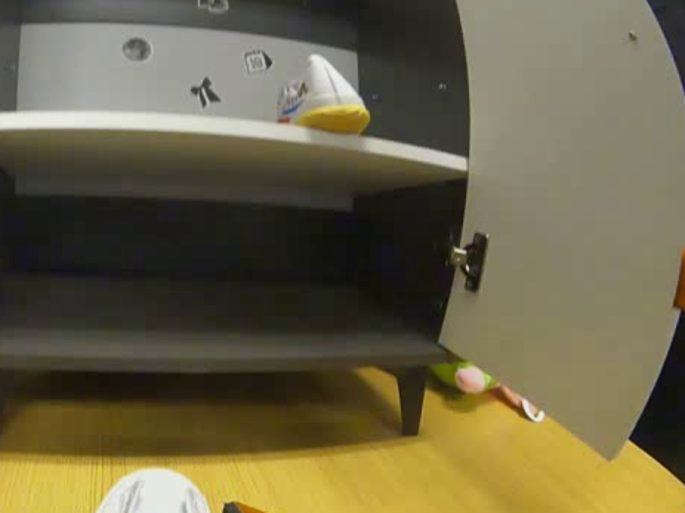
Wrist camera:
| direct distance point (79,484)–the yellow sole at (339,120) | 17.5 in |
| depth to point (207,21) | 25.3 in |
| point (314,385) depth estimate | 25.2 in |
| depth order the yellow sole at (339,120) vs point (304,320) - farther | point (304,320) |
| depth at point (79,484) | 12.9 in |
| point (6,503) depth estimate | 10.6 in |
| 3D dist point (444,355) to point (314,385) | 8.3 in |
